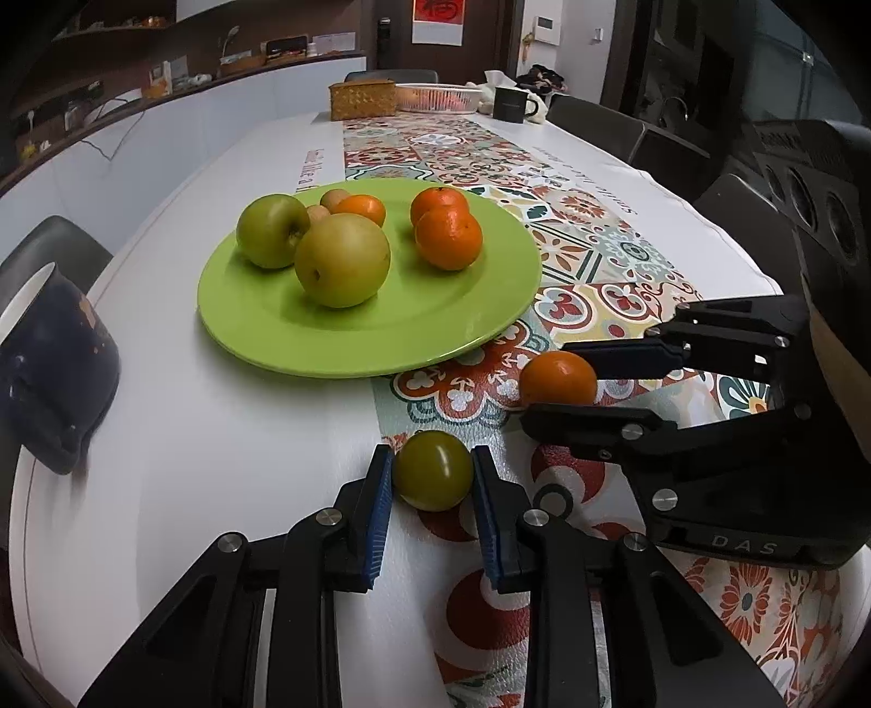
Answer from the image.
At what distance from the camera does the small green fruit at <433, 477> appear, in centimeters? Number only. 10.3
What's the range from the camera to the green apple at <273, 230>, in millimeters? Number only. 168
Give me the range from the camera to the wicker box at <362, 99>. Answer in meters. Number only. 0.580
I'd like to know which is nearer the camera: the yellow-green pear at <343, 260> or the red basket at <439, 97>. yellow-green pear
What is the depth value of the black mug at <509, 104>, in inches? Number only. 24.8
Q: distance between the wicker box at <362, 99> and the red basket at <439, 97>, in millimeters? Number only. 196
